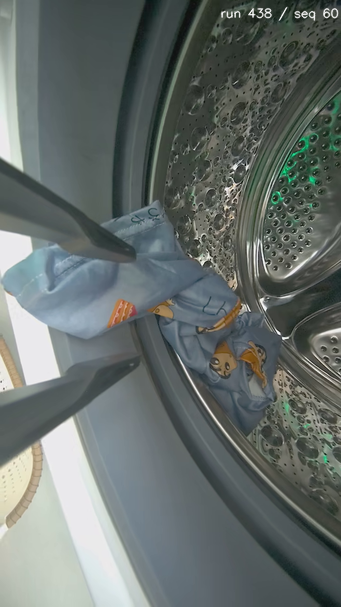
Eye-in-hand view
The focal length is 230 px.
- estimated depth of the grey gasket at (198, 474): 13.3 cm
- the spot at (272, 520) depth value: 11.5 cm
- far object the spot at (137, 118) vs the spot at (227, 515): the spot at (137, 118)
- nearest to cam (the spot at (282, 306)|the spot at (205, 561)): the spot at (205, 561)
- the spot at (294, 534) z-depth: 10.9 cm
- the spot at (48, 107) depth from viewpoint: 11.4 cm
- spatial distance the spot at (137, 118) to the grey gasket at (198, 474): 22.4 cm
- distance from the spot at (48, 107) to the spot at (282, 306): 39.3 cm
